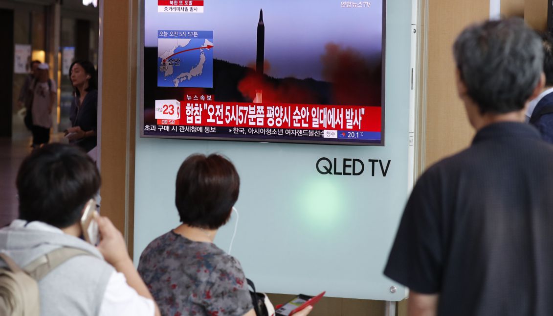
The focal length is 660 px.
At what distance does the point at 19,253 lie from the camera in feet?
4.82

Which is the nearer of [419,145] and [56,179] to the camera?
[56,179]

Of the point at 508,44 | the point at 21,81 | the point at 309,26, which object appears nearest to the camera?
the point at 508,44

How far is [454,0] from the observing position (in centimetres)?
378

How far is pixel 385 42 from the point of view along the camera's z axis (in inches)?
138

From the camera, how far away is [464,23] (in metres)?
3.78

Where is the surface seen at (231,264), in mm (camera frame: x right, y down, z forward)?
(-133, 315, 1950)

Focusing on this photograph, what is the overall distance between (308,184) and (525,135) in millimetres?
2430

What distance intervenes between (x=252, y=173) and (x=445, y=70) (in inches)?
49.4

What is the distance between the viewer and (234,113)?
3711 millimetres

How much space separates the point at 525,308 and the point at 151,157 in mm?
2884

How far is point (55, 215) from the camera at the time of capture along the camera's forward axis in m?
1.55

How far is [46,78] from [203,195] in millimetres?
11990

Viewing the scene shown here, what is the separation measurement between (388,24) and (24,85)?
11.7 m

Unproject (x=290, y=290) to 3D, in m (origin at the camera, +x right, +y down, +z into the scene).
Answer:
(0.08, 0.76, 3.79)

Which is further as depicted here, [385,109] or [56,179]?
[385,109]

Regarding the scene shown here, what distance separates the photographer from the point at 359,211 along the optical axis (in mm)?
3703

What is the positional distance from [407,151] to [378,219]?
0.41 metres

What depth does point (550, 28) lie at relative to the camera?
12.0 ft

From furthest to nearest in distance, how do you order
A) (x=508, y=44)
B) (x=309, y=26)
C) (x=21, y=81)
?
(x=21, y=81)
(x=309, y=26)
(x=508, y=44)

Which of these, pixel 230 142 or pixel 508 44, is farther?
pixel 230 142

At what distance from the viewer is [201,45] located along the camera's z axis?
12.2ft

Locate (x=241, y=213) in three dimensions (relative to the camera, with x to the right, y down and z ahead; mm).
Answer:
(-201, 320, 3820)
